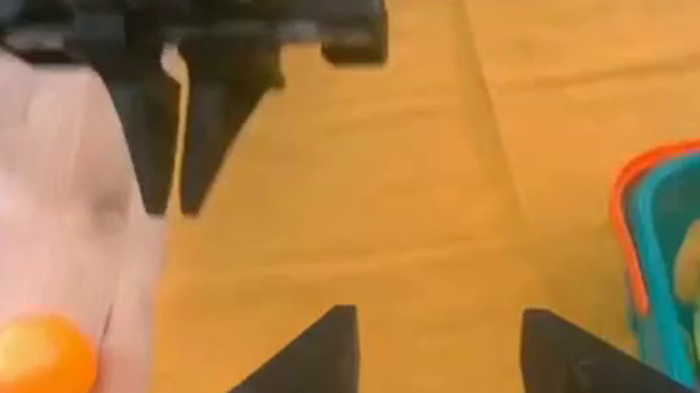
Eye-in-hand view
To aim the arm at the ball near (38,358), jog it 18.0 cm left and 10.2 cm down.
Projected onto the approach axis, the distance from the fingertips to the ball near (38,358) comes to 16.8 cm.
